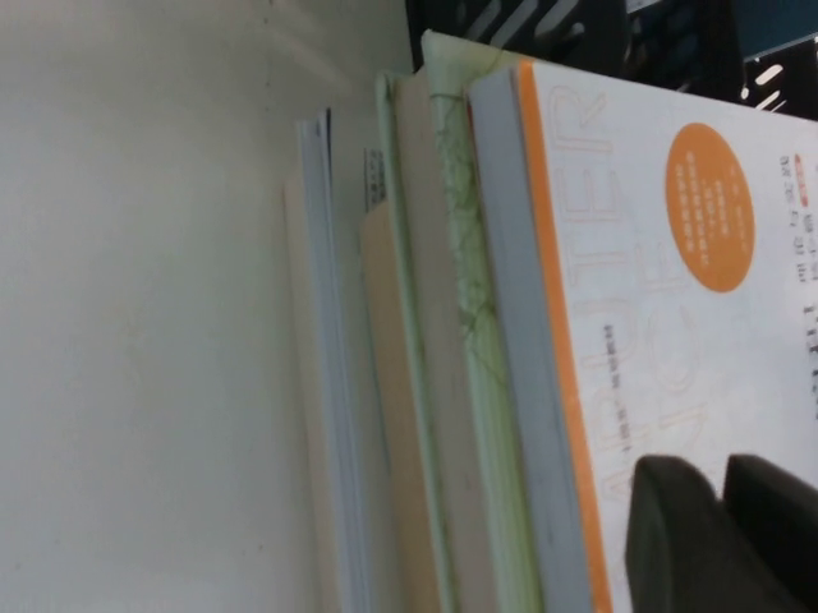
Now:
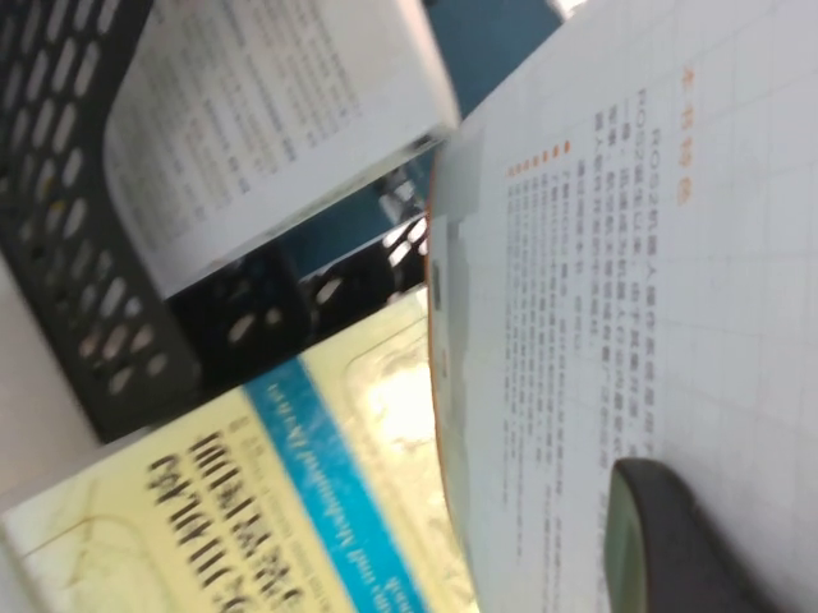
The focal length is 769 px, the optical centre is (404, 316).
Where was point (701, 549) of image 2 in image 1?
on the gripper
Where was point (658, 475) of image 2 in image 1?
on the gripper
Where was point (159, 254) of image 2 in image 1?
out of view
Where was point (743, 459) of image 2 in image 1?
moved
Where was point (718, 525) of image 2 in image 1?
on the gripper
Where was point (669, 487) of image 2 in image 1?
on the gripper
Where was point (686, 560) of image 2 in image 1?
on the gripper
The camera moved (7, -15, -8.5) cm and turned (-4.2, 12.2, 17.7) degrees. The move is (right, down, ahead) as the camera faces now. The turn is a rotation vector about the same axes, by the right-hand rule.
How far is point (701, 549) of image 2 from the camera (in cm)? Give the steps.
Match in image 1: it moves with the camera, so can't triangulate
Depth ≈ 8.4 cm
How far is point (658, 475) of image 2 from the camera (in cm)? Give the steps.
Match in image 1: it moves with the camera, so can't triangulate
Depth ≈ 10.2 cm
